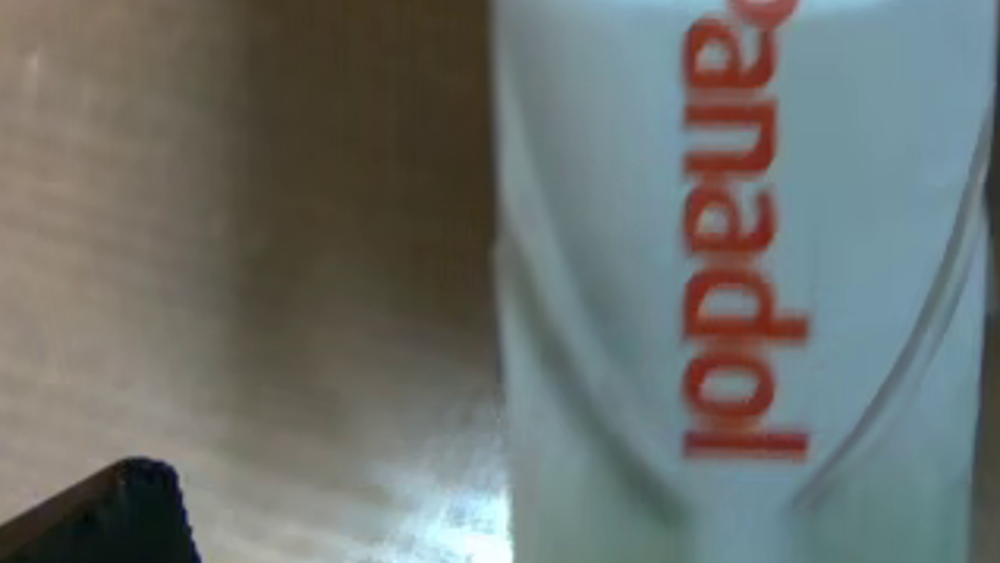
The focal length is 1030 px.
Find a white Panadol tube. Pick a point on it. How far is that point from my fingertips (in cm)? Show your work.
Where the fingertips would meet: at (640, 509), depth ≈ 9.5 cm
White Panadol tube: at (750, 23), depth ≈ 9.4 cm
Forward = object depth − fingertip depth = 9.4 − 9.5 = -0.1 cm
Right of the fingertips ≈ 1.0 cm
Down from the fingertips ≈ -4.5 cm
Distance = √(forward² + right² + down²) = √((-0.1)² + 1.0² + (-4.5)²) = 4.6 cm
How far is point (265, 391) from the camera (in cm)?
13.2
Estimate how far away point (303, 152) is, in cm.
13.0
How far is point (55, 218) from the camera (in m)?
0.131
